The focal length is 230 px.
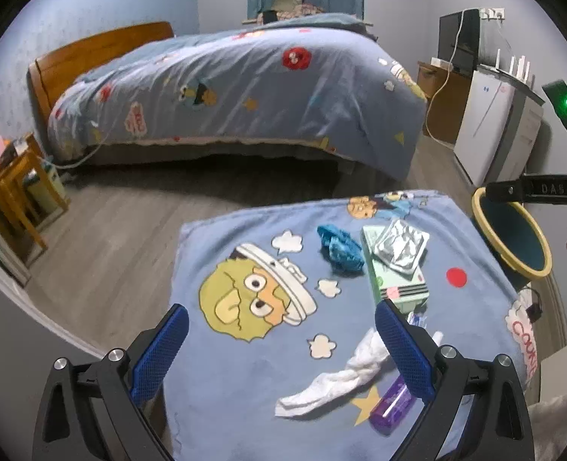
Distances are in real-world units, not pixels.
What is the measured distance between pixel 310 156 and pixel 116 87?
870 millimetres

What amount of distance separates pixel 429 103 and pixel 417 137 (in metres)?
1.018

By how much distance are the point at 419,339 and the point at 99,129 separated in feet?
4.204

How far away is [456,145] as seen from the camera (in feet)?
3.137

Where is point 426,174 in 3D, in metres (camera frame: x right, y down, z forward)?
(0.662, -0.266, 0.909)

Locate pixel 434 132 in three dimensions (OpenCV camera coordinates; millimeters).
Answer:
(996, -661, 1211)

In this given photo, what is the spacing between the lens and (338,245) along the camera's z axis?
11.43 inches

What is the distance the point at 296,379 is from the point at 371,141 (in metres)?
0.554

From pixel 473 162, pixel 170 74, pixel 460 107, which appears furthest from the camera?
pixel 460 107

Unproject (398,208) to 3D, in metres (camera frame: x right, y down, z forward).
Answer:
(0.204, -0.040, 0.376)

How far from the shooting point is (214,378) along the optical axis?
0.687 ft

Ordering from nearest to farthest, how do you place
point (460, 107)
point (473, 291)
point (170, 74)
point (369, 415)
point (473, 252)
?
point (369, 415)
point (473, 291)
point (473, 252)
point (170, 74)
point (460, 107)

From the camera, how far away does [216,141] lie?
0.687 m

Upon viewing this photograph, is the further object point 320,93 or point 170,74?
point 170,74

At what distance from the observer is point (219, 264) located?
1.037 ft

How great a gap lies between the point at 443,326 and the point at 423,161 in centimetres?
102.7

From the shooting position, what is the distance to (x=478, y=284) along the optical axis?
0.264m

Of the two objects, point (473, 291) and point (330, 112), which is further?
point (330, 112)

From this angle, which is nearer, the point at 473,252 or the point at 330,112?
the point at 473,252

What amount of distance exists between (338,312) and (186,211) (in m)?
0.652

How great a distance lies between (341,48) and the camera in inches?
17.96

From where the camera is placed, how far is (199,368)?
8.51 inches

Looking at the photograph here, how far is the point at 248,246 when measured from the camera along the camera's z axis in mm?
338
